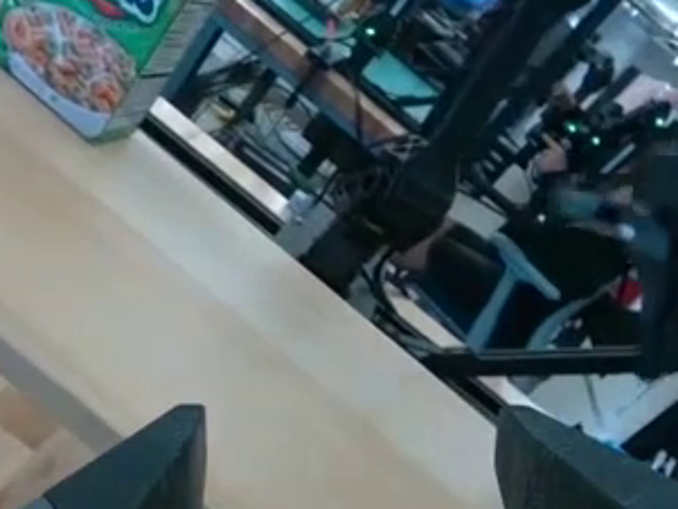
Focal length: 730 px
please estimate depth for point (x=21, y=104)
330 millimetres
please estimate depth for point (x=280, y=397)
287 millimetres
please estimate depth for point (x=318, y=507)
249 millimetres
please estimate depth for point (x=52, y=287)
247 millimetres
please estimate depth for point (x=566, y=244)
1993 millimetres
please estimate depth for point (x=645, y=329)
450 millimetres
